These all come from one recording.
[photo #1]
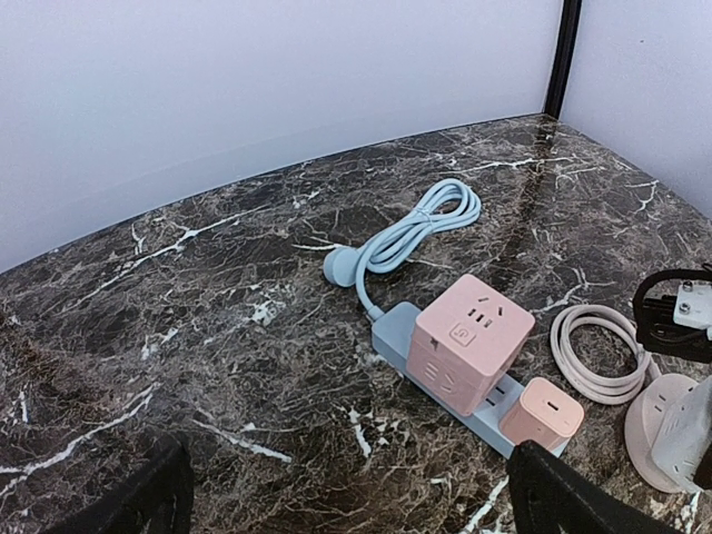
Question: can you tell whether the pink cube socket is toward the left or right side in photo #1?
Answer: right

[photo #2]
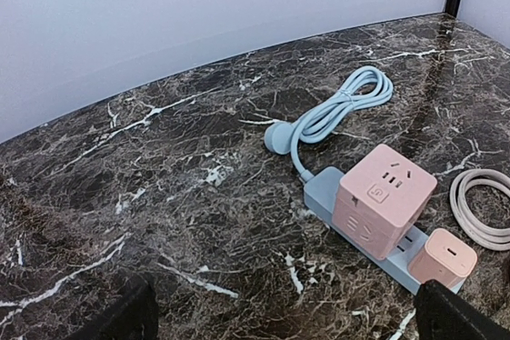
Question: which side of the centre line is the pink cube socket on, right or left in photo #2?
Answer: right

